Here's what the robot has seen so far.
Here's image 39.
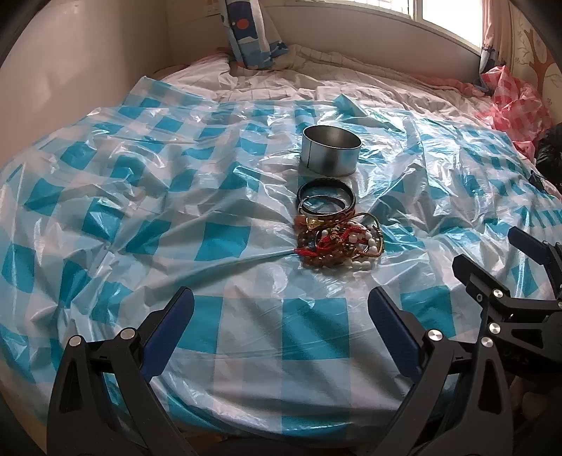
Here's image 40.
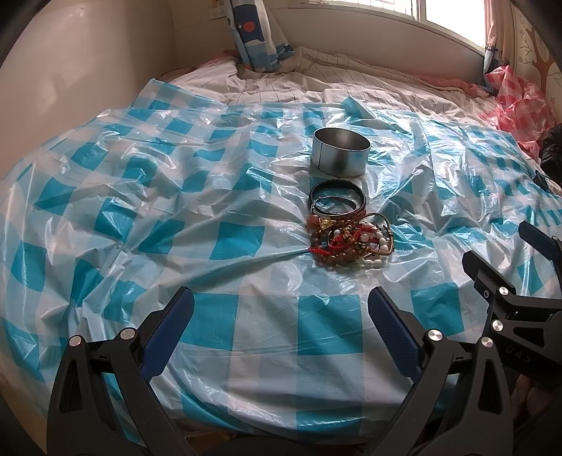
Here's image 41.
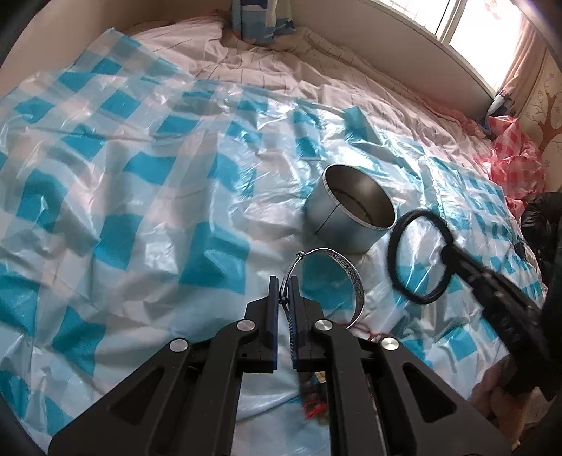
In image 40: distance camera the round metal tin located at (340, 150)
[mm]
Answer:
300 mm
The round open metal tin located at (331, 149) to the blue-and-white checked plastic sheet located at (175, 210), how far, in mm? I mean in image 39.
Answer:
235 mm
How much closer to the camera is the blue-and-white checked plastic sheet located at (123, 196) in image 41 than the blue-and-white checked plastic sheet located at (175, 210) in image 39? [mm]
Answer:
88 mm
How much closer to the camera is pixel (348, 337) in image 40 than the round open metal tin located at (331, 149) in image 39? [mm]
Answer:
135 mm
